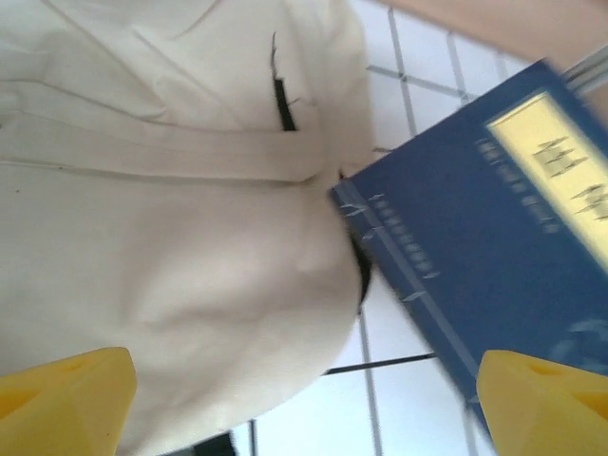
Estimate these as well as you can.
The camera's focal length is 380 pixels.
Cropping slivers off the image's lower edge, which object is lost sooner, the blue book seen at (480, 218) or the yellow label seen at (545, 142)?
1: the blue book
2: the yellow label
1
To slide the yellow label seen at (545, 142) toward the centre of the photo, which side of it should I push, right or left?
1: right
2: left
1
